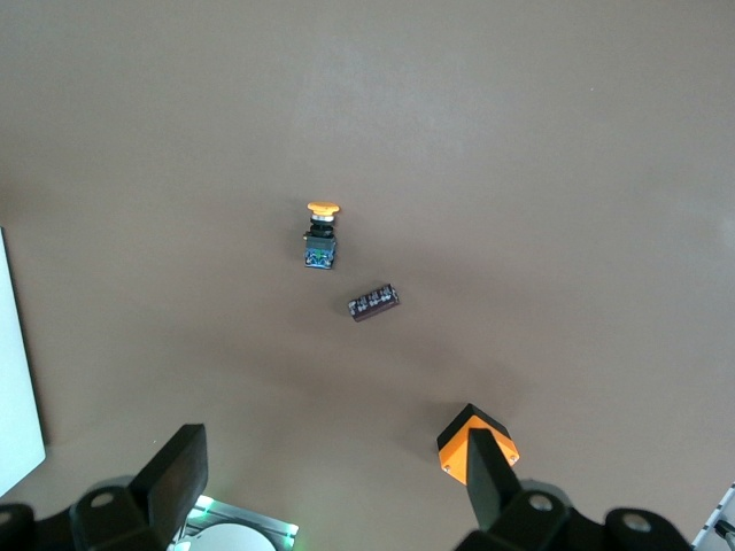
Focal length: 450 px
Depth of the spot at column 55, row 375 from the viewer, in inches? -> 25.2 inches
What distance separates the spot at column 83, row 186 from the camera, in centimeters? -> 57.2 centimeters
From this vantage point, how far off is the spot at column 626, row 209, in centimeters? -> 55.1 centimeters
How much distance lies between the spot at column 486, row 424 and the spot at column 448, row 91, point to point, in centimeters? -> 43.3 centimeters
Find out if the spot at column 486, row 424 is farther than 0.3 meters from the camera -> Yep
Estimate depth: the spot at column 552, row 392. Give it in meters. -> 0.617 meters
